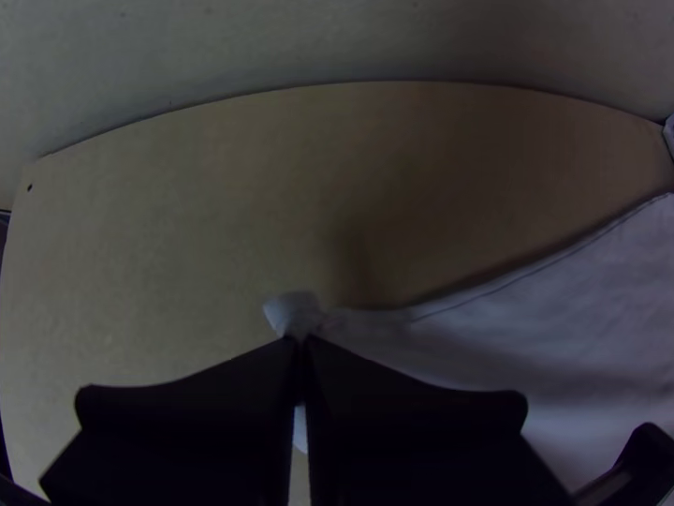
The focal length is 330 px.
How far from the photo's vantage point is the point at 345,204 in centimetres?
16.7

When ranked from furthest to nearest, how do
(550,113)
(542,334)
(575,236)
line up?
1. (550,113)
2. (575,236)
3. (542,334)

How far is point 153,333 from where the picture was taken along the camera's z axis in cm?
14.6

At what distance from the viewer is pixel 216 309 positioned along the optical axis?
15.0 centimetres

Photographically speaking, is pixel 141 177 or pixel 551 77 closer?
pixel 141 177

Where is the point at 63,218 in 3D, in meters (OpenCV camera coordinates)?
(-0.190, -0.025, 0.166)

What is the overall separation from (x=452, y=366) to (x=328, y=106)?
0.535 ft

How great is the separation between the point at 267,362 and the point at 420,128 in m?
0.17

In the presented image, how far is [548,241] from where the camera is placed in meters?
0.16

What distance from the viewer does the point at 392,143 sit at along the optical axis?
0.18m

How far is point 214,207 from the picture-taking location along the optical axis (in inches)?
6.56

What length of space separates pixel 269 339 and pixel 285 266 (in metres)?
0.04

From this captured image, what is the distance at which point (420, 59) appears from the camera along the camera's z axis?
197 millimetres

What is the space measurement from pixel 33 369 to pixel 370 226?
0.24 metres

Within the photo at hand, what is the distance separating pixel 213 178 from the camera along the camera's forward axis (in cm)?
17.2

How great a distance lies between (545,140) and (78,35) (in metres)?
0.32

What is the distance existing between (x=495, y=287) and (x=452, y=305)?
0.03 meters

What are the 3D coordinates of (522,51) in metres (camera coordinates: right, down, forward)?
(0.147, -0.152, 0.180)

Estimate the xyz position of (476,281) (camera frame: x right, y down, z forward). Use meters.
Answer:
(0.072, 0.014, 0.154)

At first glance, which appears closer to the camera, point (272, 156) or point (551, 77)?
point (272, 156)

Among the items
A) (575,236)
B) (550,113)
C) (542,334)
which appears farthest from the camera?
(550,113)

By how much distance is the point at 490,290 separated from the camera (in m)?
0.15
